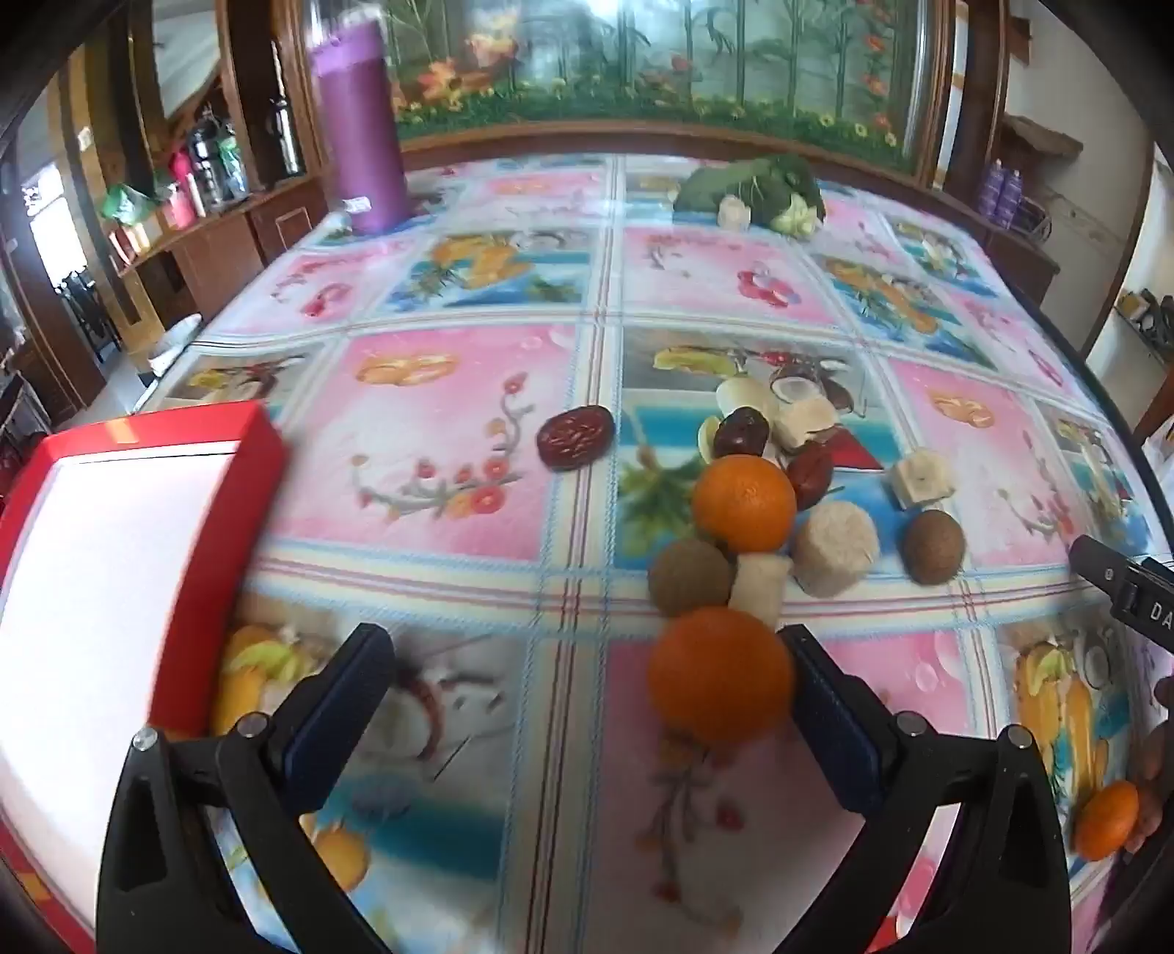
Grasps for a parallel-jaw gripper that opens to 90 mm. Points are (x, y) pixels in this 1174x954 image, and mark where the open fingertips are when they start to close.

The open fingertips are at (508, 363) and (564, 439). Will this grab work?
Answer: No

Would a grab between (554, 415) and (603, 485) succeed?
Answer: Yes

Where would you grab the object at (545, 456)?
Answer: [[542, 404], [608, 506]]

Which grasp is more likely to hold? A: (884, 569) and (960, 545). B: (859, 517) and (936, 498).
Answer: A

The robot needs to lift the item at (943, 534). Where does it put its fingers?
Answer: [[879, 570], [970, 560]]

